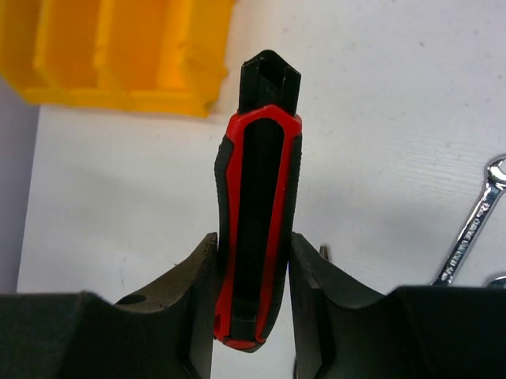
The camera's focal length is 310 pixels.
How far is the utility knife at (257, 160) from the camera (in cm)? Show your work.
Real size: about 13.0 cm
Edges: (235, 348), (271, 50)
Size in pixels = sqrt((271 - 235)^2 + (348 - 50)^2) = 300 px
Distance from the camera = focal length * real size / size in pixels = 310 * 13.0 / 300 = 13.4 cm
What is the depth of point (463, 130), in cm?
25.0
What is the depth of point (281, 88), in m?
0.112
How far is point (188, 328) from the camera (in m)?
0.078
